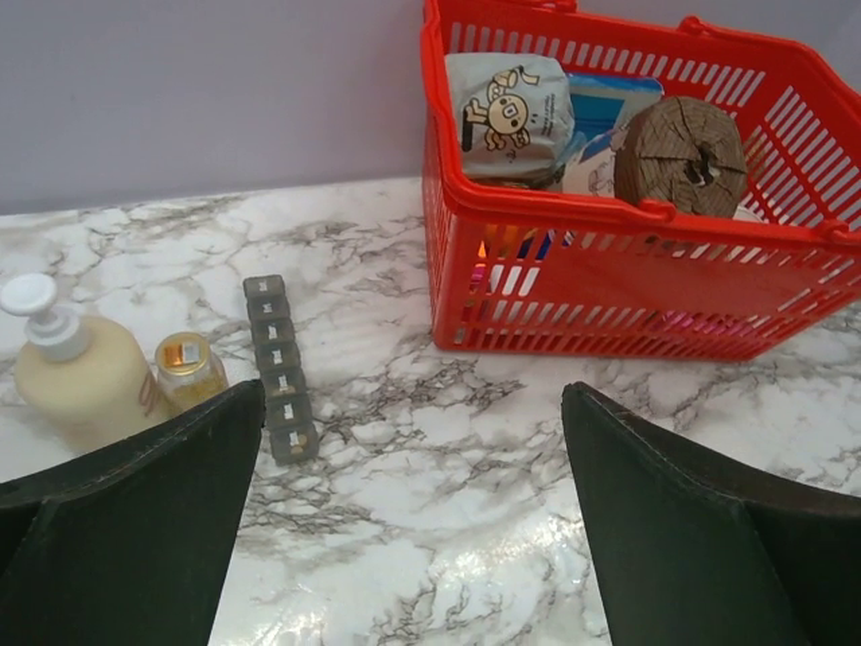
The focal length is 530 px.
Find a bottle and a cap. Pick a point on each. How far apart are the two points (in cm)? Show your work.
Bottle: pixel (82, 369), depth ~ 34.6 cm
Cap: pixel (55, 330), depth ~ 32.2 cm
Difference across the image ~ 2.6 cm
Depth difference = 34.6 - 32.2 = 2.4 cm
Distance = sqrt(difference across the image**2 + depth difference**2) = sqrt(2.6**2 + 2.4**2) = 3.5 cm
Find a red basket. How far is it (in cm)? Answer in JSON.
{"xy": [608, 292], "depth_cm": 46.0}
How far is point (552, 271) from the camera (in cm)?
42.7
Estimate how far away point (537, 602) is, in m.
0.43
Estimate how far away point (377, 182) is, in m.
0.69
